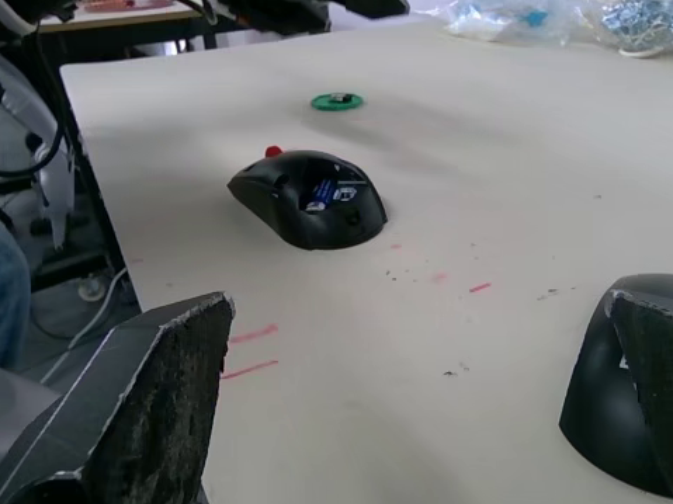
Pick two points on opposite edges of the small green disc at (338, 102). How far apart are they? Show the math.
Real size ≈ 5.0 cm
Endpoints: (311, 102), (363, 102)
Size in pixels = 363 - 311 = 52 px
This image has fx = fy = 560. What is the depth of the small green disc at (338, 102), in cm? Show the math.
Distance from the camera = focal length · real size / size in pixels = 560 · 5.0 / 52 = 53.8 cm
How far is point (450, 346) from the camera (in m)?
0.217
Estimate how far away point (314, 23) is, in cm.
33.7
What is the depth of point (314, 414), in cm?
18.7
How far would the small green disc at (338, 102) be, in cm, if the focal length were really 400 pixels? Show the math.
Distance from the camera = focal length · real size / size in pixels = 400 · 5.0 / 52 = 38.5 cm
